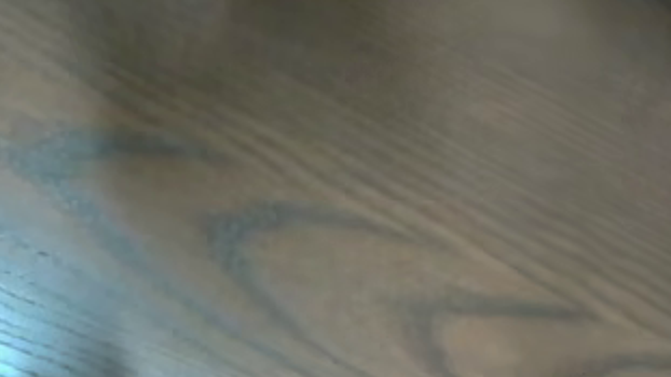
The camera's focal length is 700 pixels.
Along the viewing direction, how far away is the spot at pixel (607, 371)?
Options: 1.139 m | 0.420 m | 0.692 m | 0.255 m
0.420 m
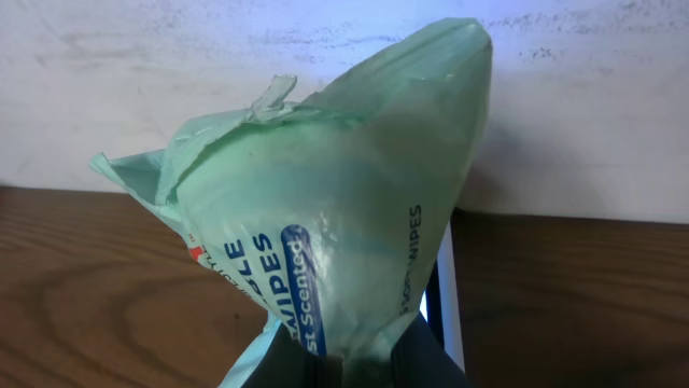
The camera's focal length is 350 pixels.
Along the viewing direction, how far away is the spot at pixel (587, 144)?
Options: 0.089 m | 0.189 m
0.189 m
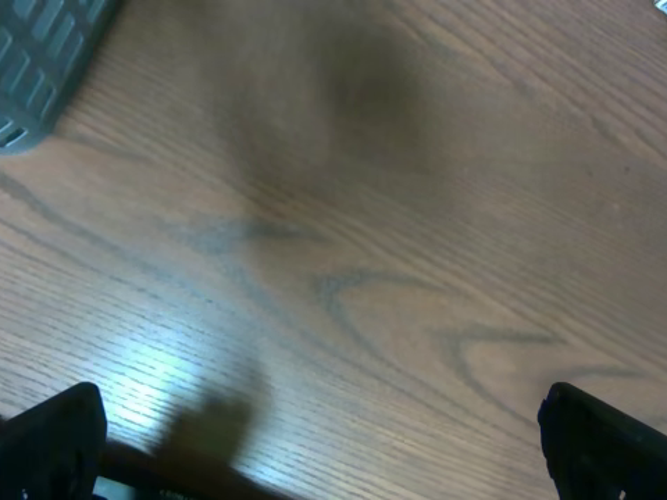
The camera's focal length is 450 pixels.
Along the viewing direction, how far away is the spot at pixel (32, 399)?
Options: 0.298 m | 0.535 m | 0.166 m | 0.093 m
0.298 m
